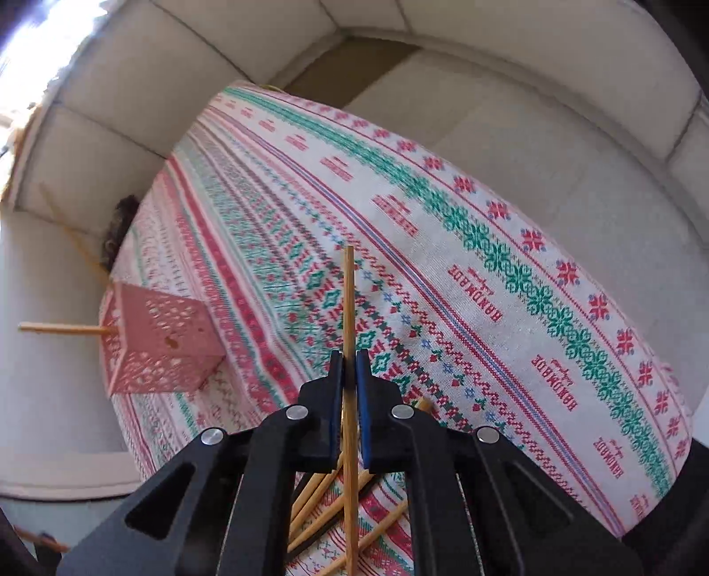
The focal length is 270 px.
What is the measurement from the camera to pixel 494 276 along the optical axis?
0.139 metres

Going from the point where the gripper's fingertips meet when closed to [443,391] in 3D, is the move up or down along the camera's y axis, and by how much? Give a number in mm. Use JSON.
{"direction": "down", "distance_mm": 19}

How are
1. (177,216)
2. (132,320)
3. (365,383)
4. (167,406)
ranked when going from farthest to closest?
(177,216), (167,406), (132,320), (365,383)

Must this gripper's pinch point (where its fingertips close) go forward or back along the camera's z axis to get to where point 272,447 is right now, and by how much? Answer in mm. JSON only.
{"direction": "back", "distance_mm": 66}

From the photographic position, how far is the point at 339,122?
0.720 feet

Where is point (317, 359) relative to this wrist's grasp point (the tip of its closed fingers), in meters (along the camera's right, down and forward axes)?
(-0.023, 0.008, 0.052)

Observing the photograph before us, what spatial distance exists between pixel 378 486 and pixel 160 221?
44.4cm

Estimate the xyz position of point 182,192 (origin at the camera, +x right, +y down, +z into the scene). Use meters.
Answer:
(-0.246, -0.149, 0.329)

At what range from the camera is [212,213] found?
278mm

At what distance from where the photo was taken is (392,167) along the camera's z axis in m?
0.182

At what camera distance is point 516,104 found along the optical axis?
438mm

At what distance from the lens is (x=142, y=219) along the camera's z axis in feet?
1.267

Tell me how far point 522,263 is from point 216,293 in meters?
0.256

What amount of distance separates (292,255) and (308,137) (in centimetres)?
12.4

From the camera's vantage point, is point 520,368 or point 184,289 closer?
point 520,368

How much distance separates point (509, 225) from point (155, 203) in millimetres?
505

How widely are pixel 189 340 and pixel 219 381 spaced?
51 mm

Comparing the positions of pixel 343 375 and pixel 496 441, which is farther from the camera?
pixel 343 375

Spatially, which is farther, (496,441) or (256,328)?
(256,328)

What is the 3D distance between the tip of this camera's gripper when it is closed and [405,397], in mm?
45

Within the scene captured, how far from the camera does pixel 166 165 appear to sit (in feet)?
1.270

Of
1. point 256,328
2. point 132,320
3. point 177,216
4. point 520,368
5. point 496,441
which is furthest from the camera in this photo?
point 177,216

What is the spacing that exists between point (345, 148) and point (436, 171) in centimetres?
8.4

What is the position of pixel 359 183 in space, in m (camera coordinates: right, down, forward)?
(0.007, -0.082, 0.192)

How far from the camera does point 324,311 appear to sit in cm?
18.5

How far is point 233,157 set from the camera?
0.284 metres

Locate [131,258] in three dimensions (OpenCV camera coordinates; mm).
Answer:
(-396, -63, 377)
